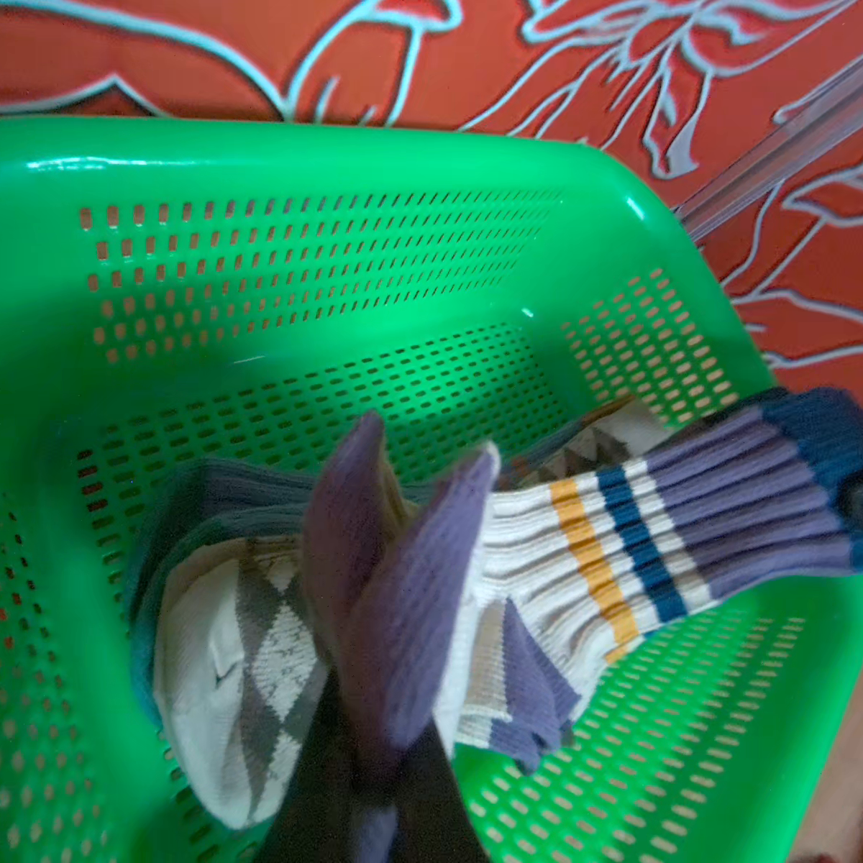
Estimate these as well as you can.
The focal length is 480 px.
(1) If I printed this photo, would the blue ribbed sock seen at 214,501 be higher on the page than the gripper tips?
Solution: yes
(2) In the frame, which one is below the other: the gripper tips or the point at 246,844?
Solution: the point at 246,844
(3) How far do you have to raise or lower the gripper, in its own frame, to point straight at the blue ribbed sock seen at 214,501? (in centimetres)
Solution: down: 2.4 cm
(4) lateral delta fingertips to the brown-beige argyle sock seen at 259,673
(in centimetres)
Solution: left: 3.5 cm
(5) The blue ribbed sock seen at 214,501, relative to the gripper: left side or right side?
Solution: left
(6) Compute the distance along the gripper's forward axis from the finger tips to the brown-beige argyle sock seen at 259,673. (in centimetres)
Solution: 4.2 cm
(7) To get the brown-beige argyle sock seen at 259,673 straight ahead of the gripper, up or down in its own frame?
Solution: down
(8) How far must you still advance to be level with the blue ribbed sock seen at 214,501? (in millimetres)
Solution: 92 mm
